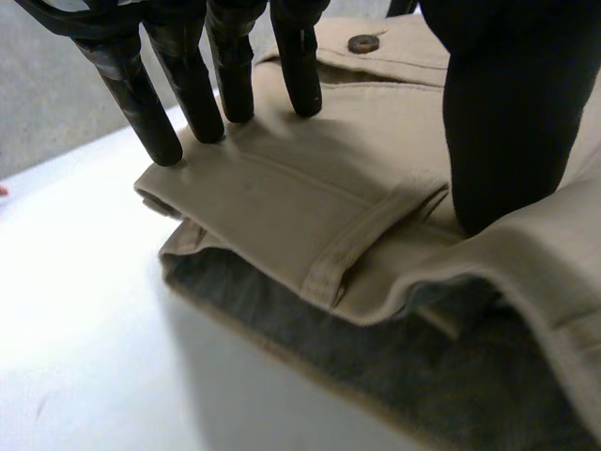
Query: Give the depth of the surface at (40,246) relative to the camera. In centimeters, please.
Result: 28.1 cm
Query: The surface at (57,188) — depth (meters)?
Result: 0.399 m
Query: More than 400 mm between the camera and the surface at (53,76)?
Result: Yes
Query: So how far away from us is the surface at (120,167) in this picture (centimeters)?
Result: 39.5 cm
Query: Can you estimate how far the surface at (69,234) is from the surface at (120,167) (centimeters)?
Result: 13.1 cm
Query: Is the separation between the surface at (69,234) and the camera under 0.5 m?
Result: Yes
